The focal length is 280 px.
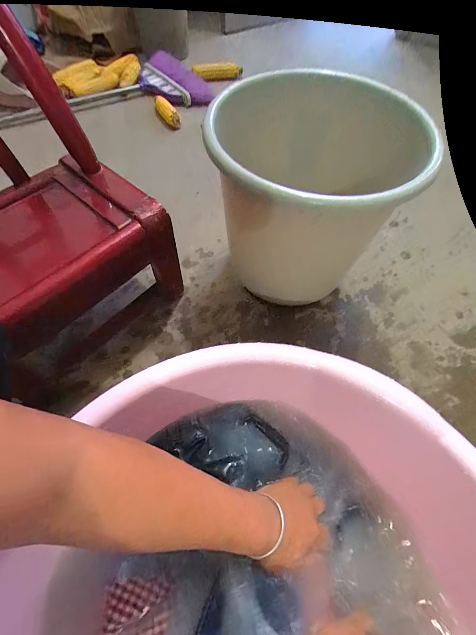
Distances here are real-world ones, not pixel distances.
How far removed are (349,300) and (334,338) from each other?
106 mm

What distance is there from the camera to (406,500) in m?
0.402

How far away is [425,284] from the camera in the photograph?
69.9 centimetres

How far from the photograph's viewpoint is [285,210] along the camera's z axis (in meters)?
0.391

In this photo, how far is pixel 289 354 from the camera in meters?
0.363

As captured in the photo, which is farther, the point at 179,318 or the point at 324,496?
the point at 179,318

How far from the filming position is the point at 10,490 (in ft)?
0.566

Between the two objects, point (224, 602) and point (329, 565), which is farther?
point (329, 565)

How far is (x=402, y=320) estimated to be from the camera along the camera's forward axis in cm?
64.1

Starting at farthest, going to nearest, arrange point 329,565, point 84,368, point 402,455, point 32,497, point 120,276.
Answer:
point 84,368 > point 120,276 > point 402,455 > point 329,565 > point 32,497

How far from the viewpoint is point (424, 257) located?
0.739 meters

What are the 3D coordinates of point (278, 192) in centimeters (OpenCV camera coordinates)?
(5.0, -15.6, 35.6)

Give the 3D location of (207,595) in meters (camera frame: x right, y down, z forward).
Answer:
(-0.035, 0.319, 0.327)

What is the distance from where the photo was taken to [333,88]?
59.1 cm

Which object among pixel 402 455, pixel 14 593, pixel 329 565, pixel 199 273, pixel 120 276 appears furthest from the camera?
pixel 199 273

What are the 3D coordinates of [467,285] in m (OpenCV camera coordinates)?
(0.559, -0.077, 0.693)

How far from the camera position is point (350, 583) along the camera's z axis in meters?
0.354

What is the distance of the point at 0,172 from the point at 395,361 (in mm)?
779

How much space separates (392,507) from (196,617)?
29.6cm

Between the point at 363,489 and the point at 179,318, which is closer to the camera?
the point at 363,489

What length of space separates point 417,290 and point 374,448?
17.13 inches

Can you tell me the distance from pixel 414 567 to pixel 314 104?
2.674ft

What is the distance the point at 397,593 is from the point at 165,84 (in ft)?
4.836
